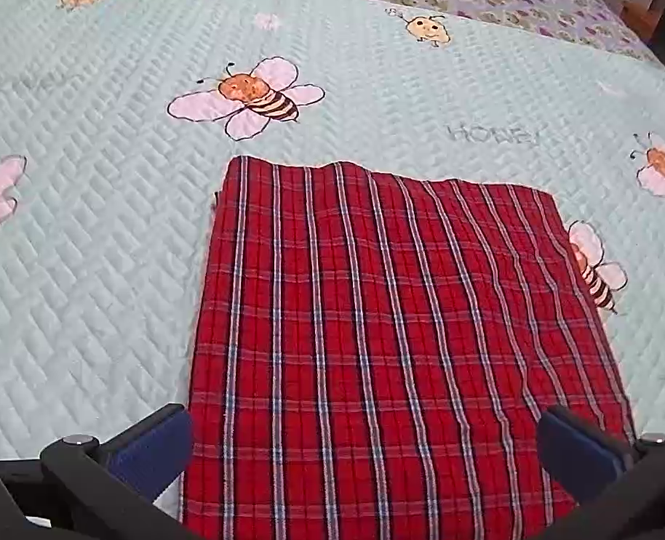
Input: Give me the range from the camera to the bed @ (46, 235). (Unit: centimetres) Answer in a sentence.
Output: Seen from the camera, the bed @ (46, 235) lies at a depth of 40.1 cm.
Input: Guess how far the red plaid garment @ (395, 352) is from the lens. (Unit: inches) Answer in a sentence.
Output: The red plaid garment @ (395, 352) appears at a camera distance of 12.9 in.
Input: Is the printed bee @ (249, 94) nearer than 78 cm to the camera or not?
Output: Yes.
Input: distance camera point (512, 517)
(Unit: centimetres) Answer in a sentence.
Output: The camera sees point (512, 517) at a depth of 26.3 cm.
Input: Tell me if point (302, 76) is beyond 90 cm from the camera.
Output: No.
